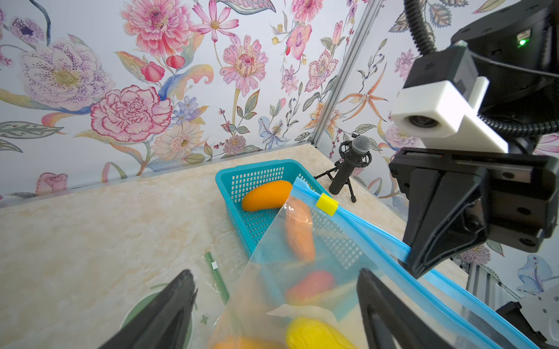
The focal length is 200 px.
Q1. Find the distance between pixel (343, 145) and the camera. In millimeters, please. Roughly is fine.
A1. 609 mm

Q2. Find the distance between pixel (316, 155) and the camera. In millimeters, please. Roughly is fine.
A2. 887 mm

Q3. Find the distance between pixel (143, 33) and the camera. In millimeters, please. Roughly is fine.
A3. 377 mm

